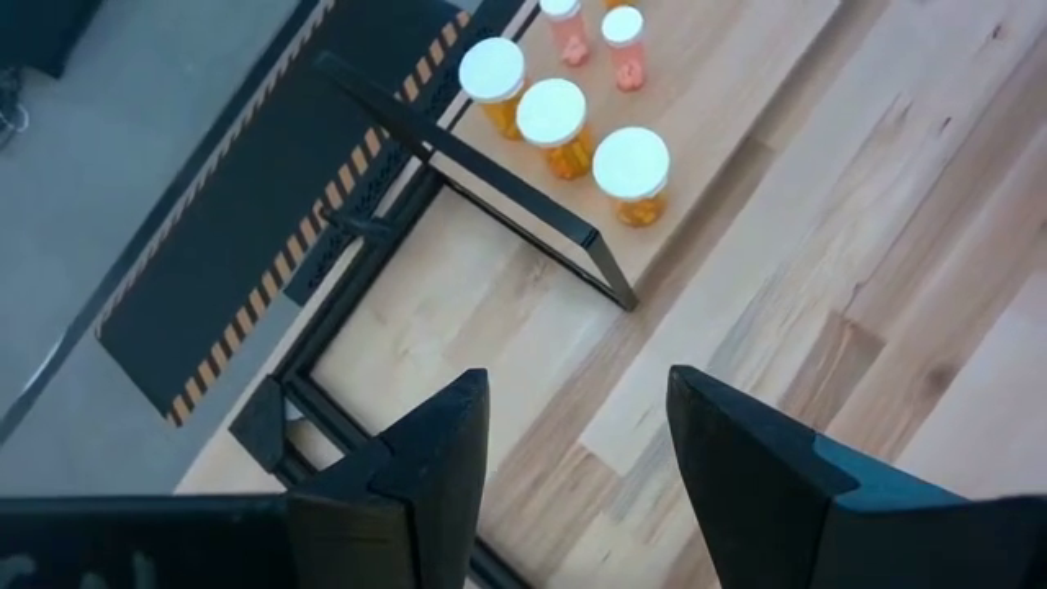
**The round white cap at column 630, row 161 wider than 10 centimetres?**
no

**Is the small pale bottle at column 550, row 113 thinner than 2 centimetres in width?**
no

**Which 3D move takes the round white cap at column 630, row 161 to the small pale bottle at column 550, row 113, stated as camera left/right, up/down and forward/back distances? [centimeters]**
5 to the left, 4 up and 2 forward

